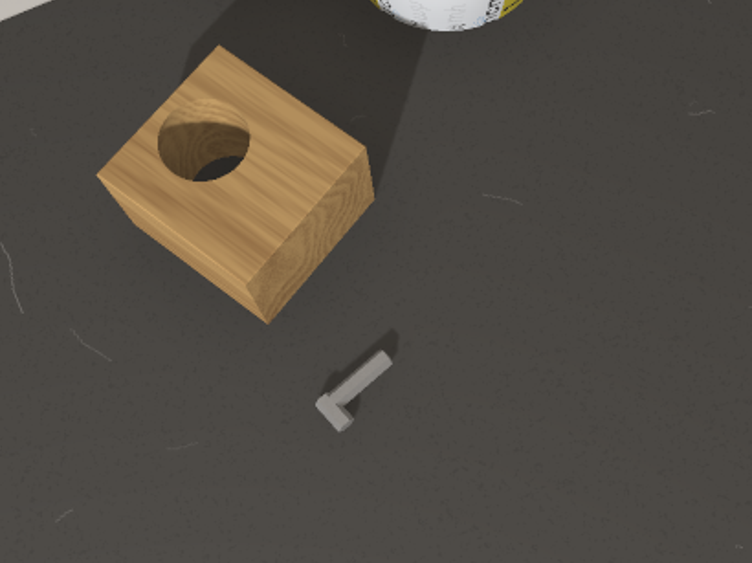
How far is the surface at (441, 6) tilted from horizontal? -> 82 degrees
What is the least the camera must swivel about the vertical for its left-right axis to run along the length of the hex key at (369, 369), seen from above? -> 41 degrees
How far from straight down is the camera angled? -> 21 degrees
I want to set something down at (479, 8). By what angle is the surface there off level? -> 82 degrees
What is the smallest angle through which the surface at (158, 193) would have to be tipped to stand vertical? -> 90 degrees
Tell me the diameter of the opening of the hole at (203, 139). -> 3.9 centimetres
